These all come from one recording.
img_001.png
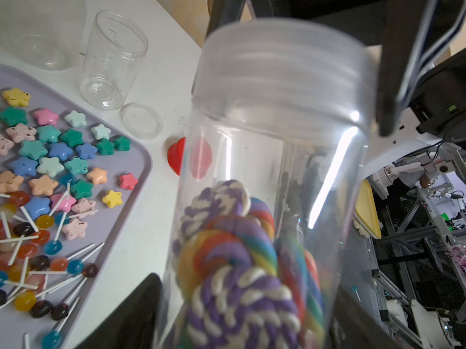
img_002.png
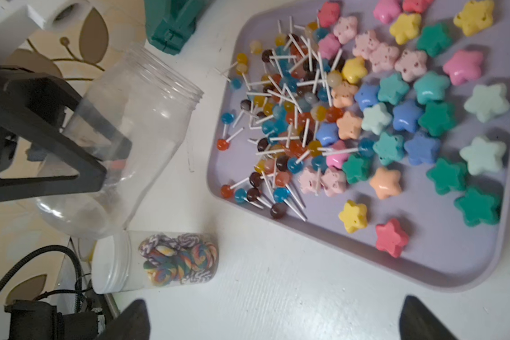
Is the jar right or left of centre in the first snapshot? left
